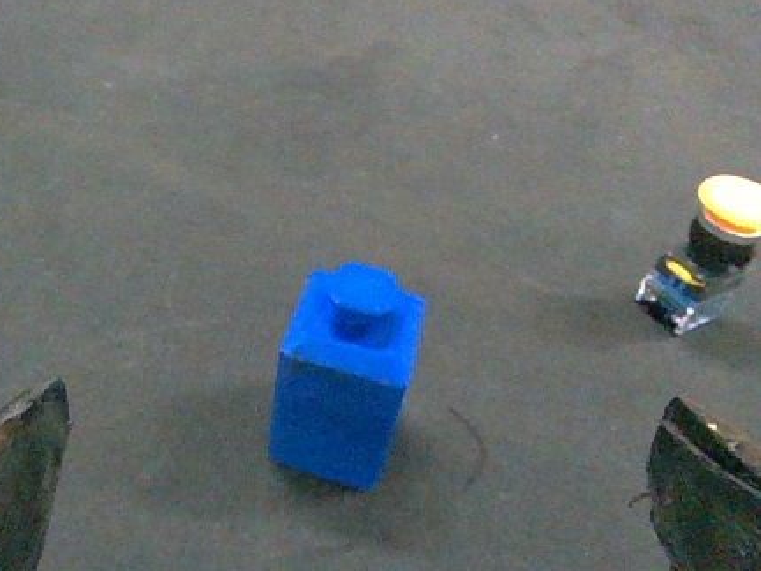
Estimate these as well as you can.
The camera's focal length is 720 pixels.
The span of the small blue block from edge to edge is 0.045 m.
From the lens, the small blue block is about 0.251 m away.
